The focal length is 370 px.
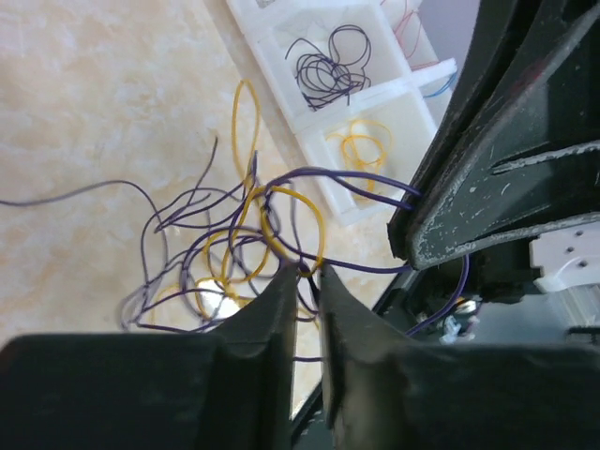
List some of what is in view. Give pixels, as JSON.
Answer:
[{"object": "cables", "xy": [267, 230]}]

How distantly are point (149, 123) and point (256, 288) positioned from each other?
191 mm

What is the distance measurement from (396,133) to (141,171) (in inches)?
13.56

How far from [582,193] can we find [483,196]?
0.039 meters

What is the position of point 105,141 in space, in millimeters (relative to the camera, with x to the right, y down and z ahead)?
(-174, -74, 318)

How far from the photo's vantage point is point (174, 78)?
36.8cm

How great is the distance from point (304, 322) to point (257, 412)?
0.351 m

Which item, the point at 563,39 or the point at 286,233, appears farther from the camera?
the point at 286,233

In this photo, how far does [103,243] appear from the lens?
301mm

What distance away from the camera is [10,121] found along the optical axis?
0.917 ft

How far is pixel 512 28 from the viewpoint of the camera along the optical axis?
0.365 feet

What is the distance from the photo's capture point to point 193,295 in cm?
33.7

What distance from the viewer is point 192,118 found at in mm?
371

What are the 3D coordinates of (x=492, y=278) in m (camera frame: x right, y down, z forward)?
(0.230, 0.065, 0.446)

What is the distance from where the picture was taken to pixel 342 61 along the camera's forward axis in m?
0.505

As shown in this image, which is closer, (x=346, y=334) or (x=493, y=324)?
(x=346, y=334)

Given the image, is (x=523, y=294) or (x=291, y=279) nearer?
(x=291, y=279)

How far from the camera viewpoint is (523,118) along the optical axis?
10.4 cm
